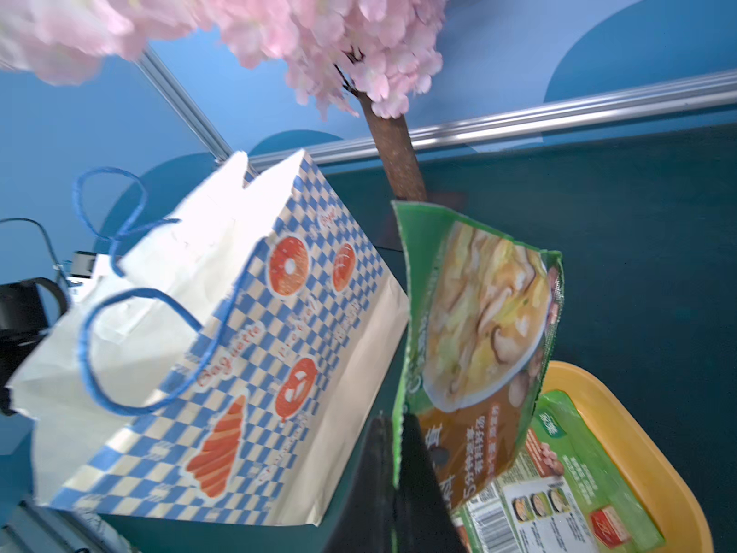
In the real scene, the spot at (639, 88) and the spot at (128, 361) are separated by 73.8 cm, point to point.
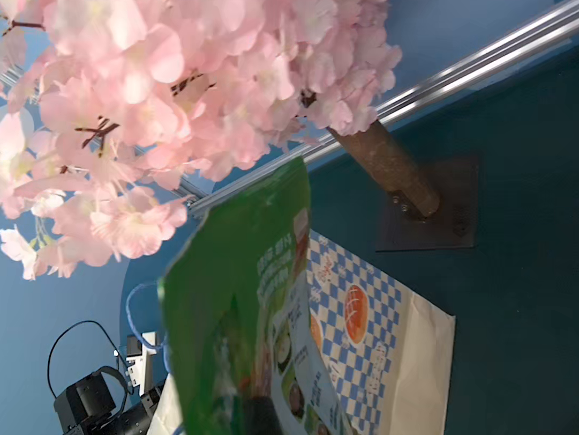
In the real scene, the spot at (37, 160) and the spot at (475, 407) are separated by 47.0 cm, point to point.
